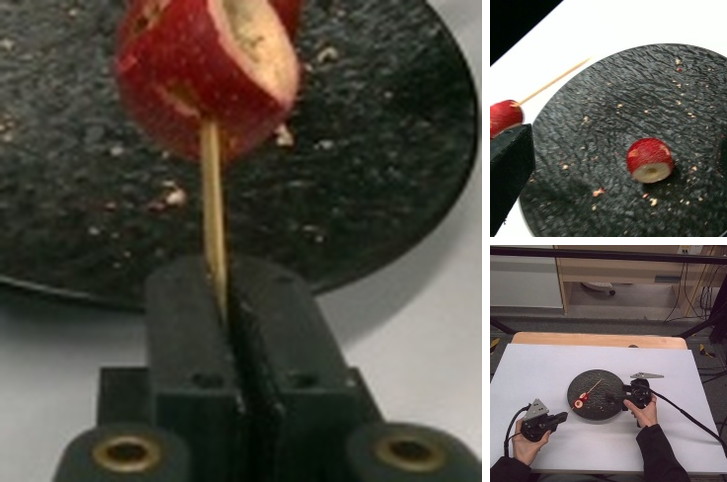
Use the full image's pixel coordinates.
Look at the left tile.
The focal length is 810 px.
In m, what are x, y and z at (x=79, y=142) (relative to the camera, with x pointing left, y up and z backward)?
(0.044, 0.026, -0.214)

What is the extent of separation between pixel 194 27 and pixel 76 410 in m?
0.099

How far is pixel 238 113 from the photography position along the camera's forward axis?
11.0 cm

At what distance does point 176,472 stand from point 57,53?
0.193m

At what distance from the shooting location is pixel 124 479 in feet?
0.218

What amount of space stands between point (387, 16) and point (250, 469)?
8.67 inches

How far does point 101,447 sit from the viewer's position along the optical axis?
0.233 ft

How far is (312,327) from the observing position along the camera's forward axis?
9.0 cm

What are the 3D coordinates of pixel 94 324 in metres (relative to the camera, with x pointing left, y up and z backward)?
(0.035, -0.020, -0.187)

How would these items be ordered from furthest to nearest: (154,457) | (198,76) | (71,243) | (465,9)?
(465,9)
(71,243)
(198,76)
(154,457)

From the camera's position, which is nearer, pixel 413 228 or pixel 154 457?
pixel 154 457

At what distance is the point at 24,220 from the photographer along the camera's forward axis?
0.602 feet

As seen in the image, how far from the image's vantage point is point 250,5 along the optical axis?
10.9 centimetres

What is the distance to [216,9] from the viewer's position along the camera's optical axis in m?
0.101

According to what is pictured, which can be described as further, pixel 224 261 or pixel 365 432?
pixel 224 261

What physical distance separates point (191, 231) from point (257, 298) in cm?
10.1

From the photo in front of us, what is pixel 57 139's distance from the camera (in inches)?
8.38
